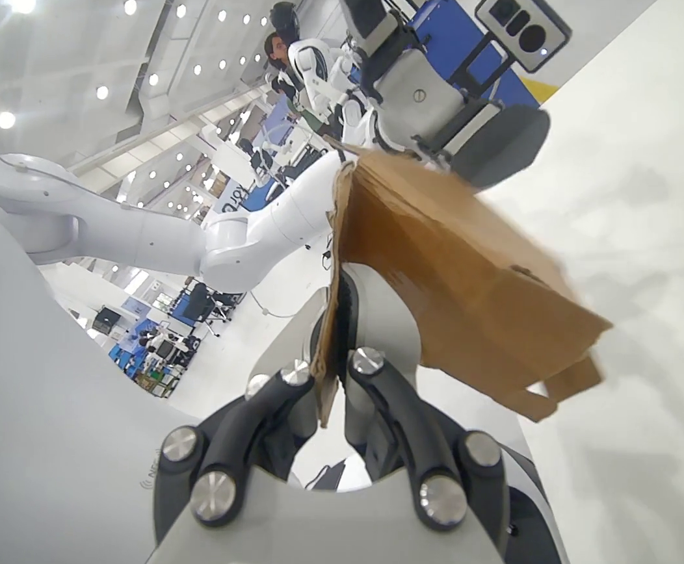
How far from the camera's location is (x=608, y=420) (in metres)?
0.249

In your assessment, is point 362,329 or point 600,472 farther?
point 600,472

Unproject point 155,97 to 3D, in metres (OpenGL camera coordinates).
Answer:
(-3.297, 3.313, -5.360)

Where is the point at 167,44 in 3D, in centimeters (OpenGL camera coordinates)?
(-281.1, 388.4, -484.1)

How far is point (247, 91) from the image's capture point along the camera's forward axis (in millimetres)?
6420

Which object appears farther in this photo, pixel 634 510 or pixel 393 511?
pixel 634 510

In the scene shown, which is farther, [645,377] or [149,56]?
[149,56]

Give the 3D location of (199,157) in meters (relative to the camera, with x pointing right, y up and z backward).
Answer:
(-2.772, 2.471, -6.072)

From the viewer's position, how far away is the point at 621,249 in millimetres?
321

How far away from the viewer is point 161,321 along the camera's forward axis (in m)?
4.699

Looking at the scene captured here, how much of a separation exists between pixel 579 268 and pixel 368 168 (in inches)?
12.88

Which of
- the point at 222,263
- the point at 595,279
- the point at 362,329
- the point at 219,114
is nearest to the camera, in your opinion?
the point at 362,329

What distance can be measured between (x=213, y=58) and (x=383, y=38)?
24.203 feet

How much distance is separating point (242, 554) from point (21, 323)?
1.059 ft

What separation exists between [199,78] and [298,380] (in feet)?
24.413

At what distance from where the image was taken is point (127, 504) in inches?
10.16

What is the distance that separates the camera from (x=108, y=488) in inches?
9.99

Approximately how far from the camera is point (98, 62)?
4.092 metres

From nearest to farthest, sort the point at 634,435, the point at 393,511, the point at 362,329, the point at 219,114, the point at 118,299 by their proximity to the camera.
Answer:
the point at 393,511 → the point at 362,329 → the point at 634,435 → the point at 118,299 → the point at 219,114

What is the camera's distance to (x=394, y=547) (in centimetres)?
5.1

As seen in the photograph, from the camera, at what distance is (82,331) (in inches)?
12.06

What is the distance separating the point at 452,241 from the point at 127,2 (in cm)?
607.5

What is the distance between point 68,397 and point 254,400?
0.296m
